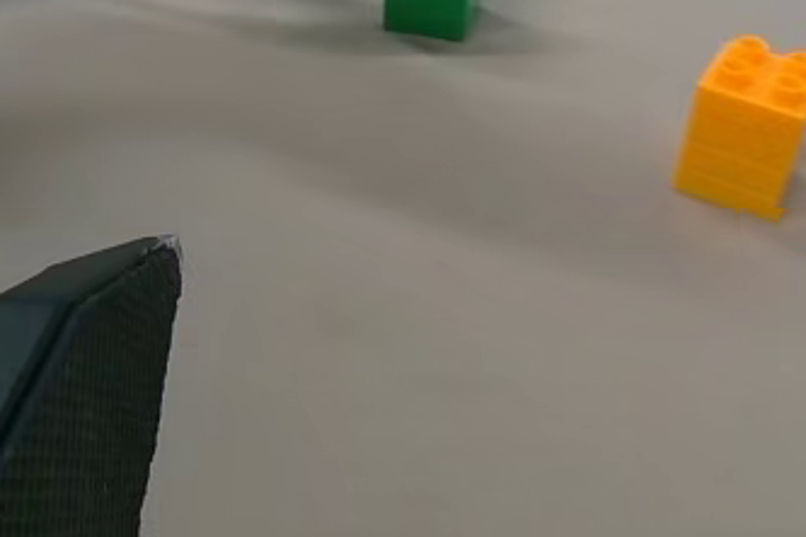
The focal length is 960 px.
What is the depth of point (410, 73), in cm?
32.0
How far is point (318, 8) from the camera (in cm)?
35.3
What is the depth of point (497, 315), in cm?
23.3
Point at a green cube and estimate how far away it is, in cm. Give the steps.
Pixel: (412, 10)
Endpoints: (385, 4), (472, 23)
Size in the image = √((472 − 385)² + (23 − 4)²) = 89 px
True size ≈ 3.2 cm
Depth = focal length × true size / size in the image = 960 × 3.2 / 89 = 34.5 cm
